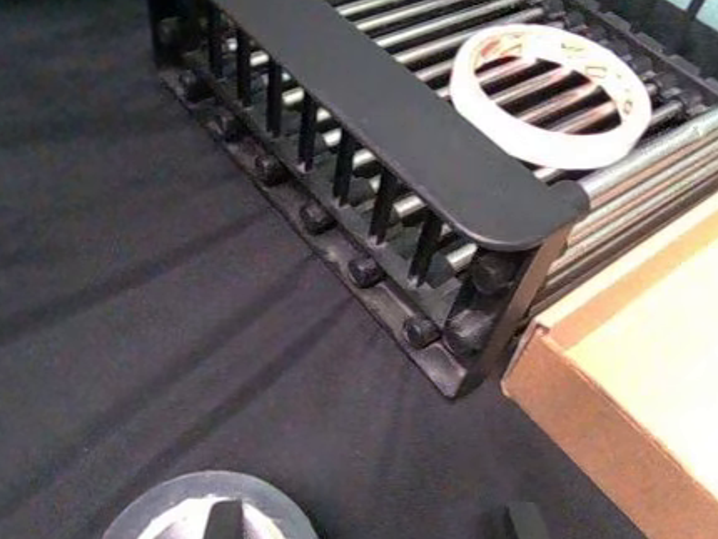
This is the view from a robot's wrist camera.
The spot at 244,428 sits 21.1 cm from the camera.
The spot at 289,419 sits 21.5 cm from the camera.
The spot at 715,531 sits 17.7 cm from the camera.
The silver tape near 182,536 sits 16.9 cm from the camera.
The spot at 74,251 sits 25.0 cm from the camera.
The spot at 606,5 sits 37.2 cm from the camera.
